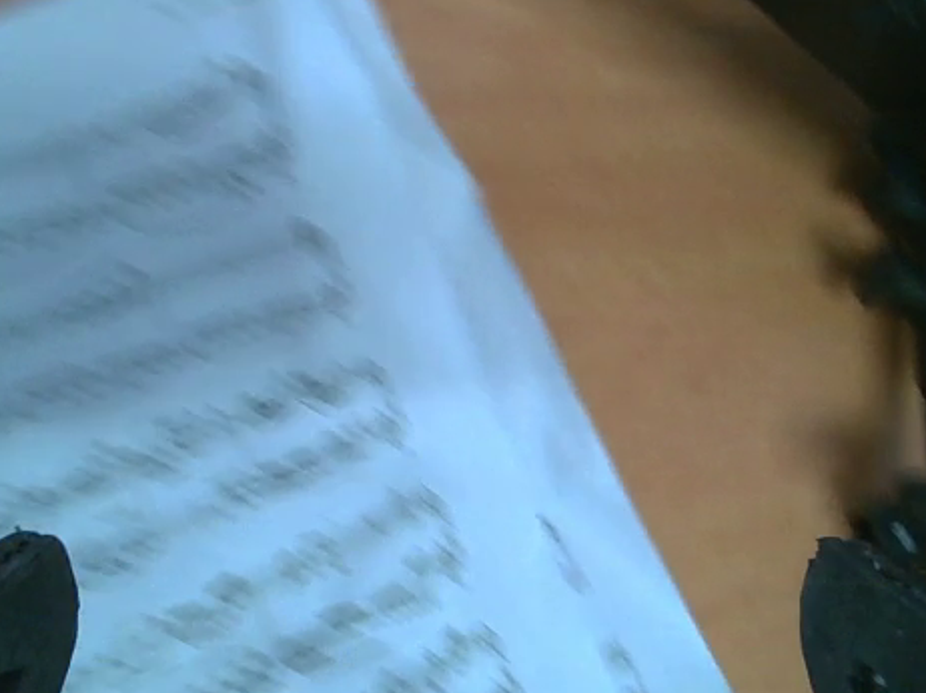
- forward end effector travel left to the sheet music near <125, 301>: 5.2 in
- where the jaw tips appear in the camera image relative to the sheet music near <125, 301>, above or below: below
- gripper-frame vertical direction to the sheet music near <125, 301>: down
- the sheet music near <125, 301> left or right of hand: left
